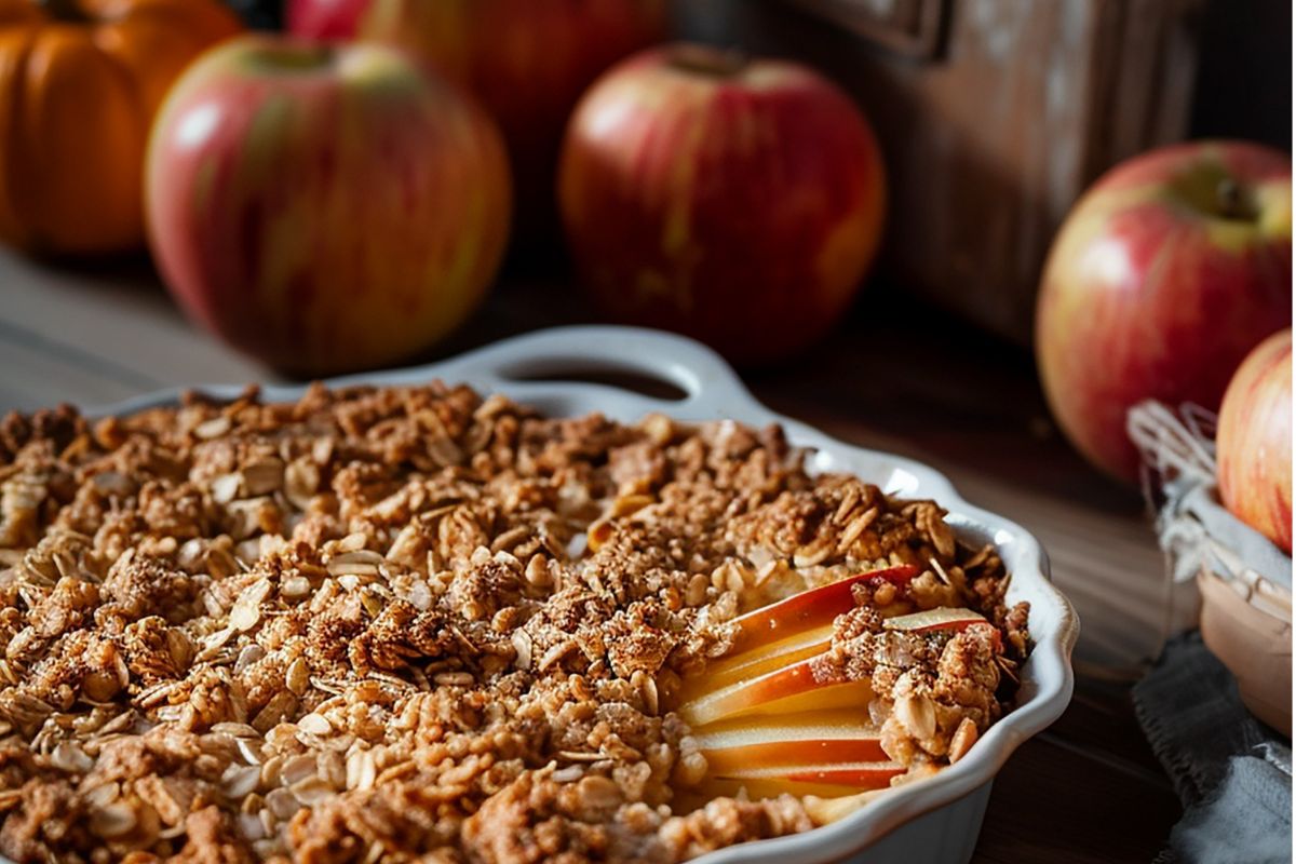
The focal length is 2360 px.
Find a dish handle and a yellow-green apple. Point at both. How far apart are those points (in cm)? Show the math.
Dish handle: pixel (611, 364), depth ≈ 49.1 cm
Yellow-green apple: pixel (325, 202), depth ≈ 50.9 cm
Gap in the image plane ≈ 7.1 cm
Depth gap = 50.9 − 49.1 = 1.8 cm
Distance = √(gap in the image plane² + depth gap²) = √(7.1² + 1.8²) = 7.3 cm
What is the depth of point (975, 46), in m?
0.533
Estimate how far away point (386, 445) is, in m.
0.447
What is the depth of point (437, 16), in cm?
56.5
